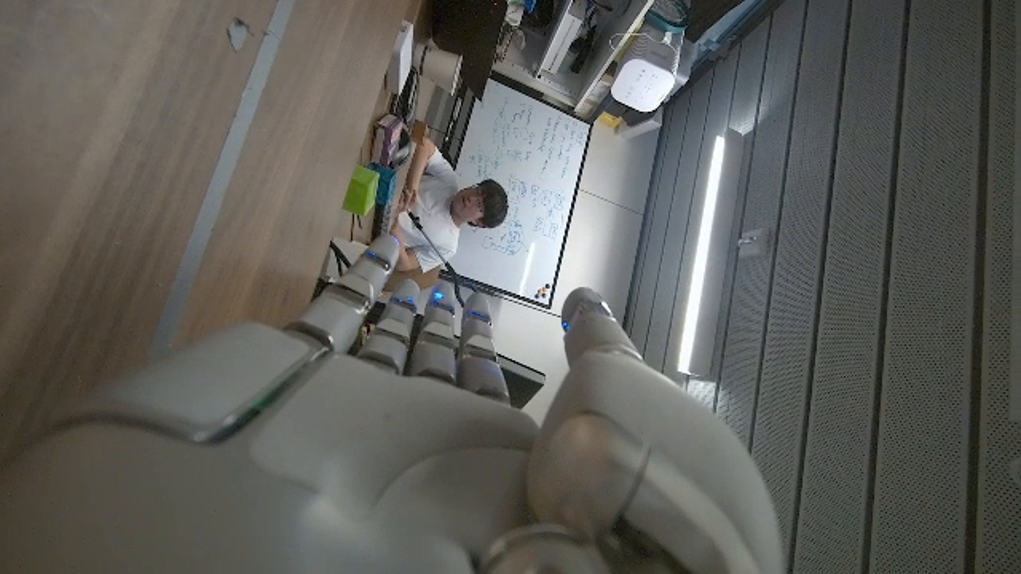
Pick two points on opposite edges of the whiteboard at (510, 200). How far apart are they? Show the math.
Real size ~ 117.2 cm
Edge pixels: (491, 288), (534, 99)
Size in the image = sqrt((534 - 491)**2 + (288 - 99)**2) = 194 px
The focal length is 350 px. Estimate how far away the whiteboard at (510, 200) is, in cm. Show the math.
Depth = focal length * real size / size in the image = 350 * 117.2 / 194 = 211.4 cm
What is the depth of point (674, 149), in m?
2.588
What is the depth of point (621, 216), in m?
2.666
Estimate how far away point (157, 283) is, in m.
0.207
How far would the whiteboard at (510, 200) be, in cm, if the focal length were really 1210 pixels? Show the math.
Depth = focal length * real size / size in the image = 1210 * 117.2 / 194 = 731.0 cm
